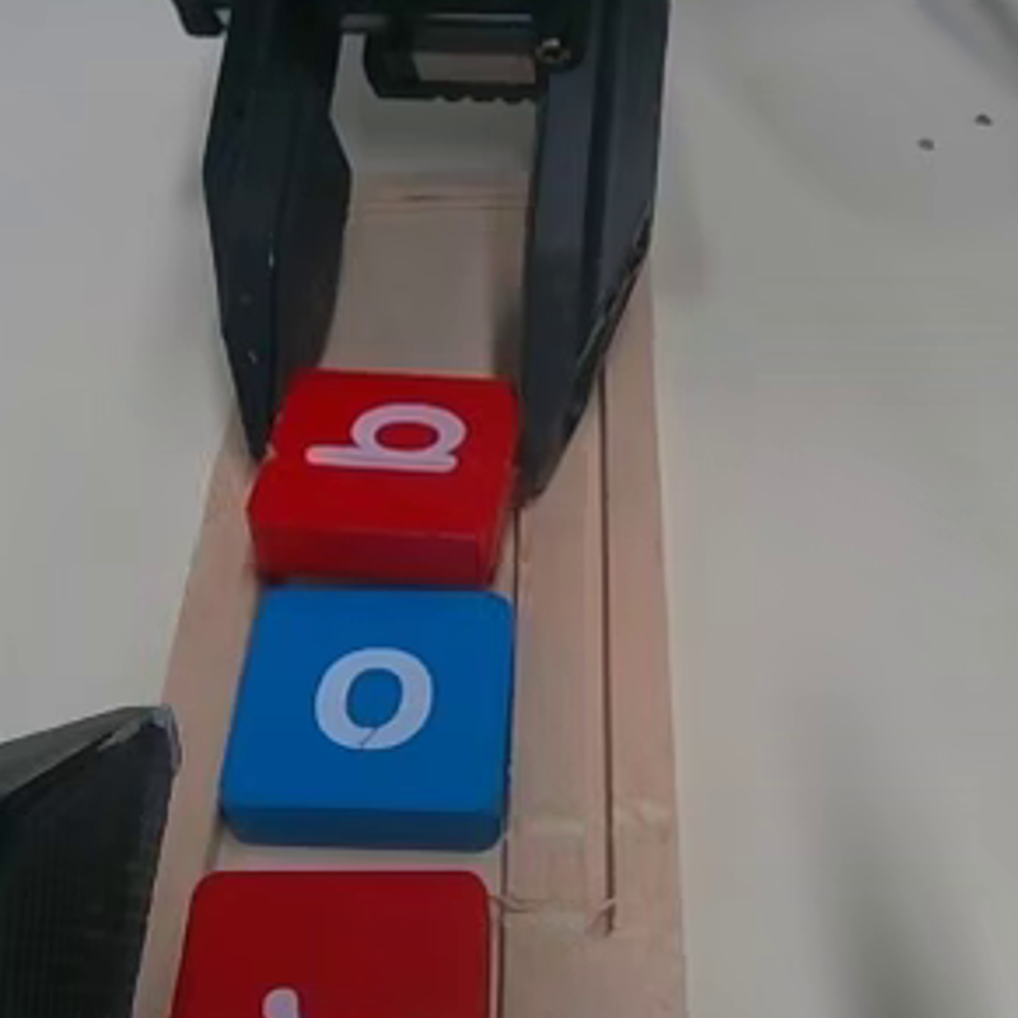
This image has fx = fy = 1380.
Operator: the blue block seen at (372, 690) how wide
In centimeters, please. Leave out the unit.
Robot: 3.1
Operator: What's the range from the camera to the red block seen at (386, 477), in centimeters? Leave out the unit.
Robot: 17.2
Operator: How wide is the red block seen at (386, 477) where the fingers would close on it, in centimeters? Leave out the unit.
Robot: 3.2
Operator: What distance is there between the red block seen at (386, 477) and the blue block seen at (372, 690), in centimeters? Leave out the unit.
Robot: 3.0
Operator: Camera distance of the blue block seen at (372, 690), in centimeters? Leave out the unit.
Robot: 15.6
